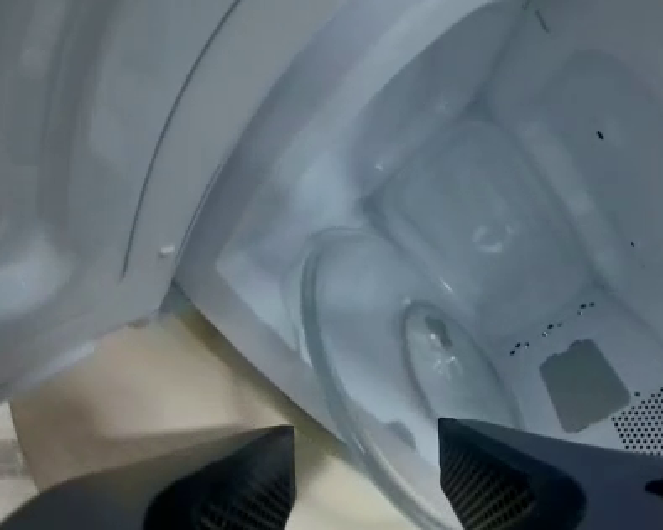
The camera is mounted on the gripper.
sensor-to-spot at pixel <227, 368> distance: 125 mm
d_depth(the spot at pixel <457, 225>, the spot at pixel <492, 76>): 135 mm
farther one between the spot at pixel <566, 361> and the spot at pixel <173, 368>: The spot at pixel <566, 361>
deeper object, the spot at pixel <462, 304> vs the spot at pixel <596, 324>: The spot at pixel <462, 304>
